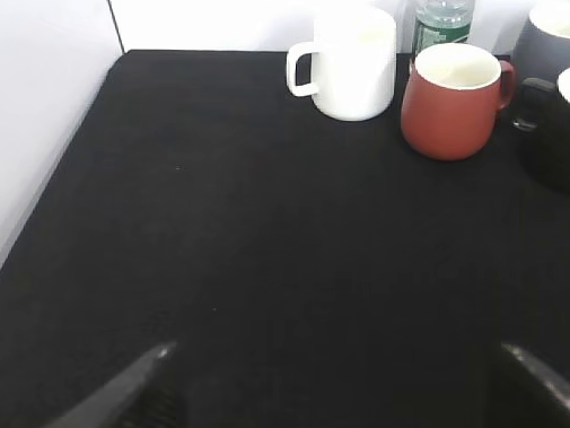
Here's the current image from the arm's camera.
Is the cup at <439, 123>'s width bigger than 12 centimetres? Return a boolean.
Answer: False
